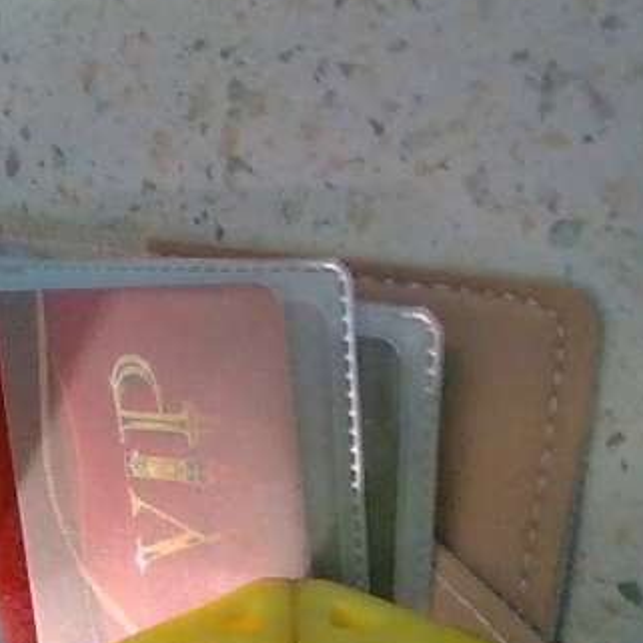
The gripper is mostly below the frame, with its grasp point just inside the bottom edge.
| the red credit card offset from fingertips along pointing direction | 0.5 inches. |
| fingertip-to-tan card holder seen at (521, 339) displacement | 1.0 inches to the right, 1.3 inches up, 0.4 inches forward. |
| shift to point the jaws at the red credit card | 0.8 inches to the left, 0.3 inches up. |
